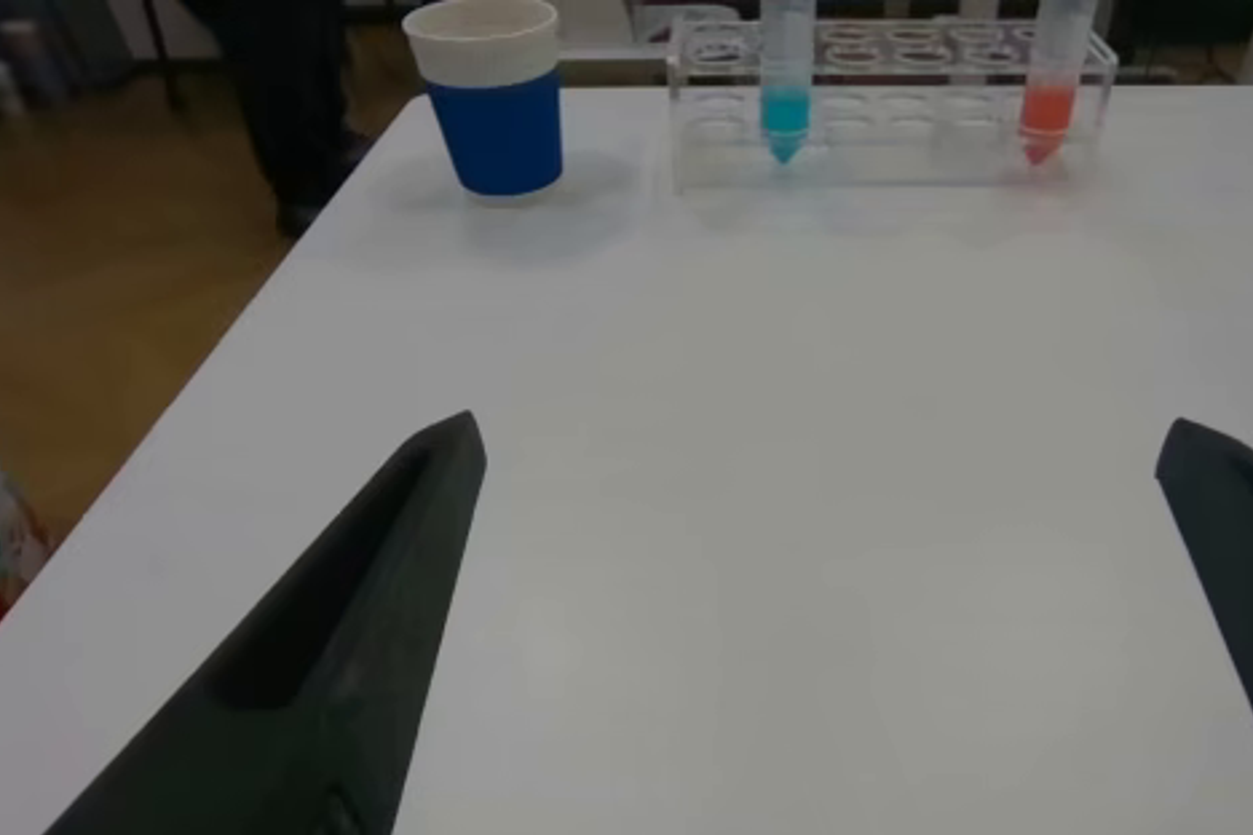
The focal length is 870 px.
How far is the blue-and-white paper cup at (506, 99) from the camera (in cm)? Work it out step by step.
Real span ≈ 6.4 cm
Endpoints: (431, 101), (557, 98)
Span in pixels = √((557 − 431)² + (101 − 98)²) = 126 px
Distance from the camera = focal length × real span ÷ span in pixels = 870 × 6.4 ÷ 126 = 44.2 cm
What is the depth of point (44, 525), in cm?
129.0
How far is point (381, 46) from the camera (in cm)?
287.1
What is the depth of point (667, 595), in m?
0.283
